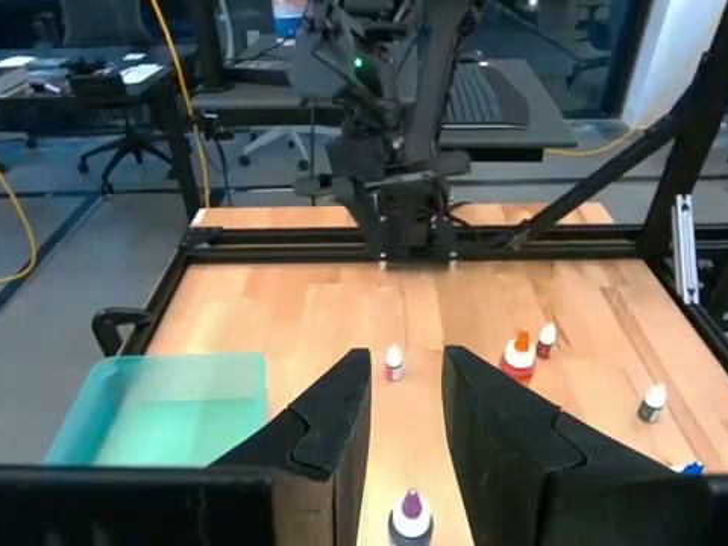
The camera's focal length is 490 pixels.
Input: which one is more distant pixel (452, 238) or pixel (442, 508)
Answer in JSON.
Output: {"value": "pixel (452, 238)"}
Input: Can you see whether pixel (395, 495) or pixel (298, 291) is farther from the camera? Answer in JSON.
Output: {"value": "pixel (298, 291)"}
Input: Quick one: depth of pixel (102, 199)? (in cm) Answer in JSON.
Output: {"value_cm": 276.1}
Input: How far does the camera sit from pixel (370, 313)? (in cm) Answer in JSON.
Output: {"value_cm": 67.9}
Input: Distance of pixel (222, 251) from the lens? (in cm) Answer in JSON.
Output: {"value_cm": 78.9}
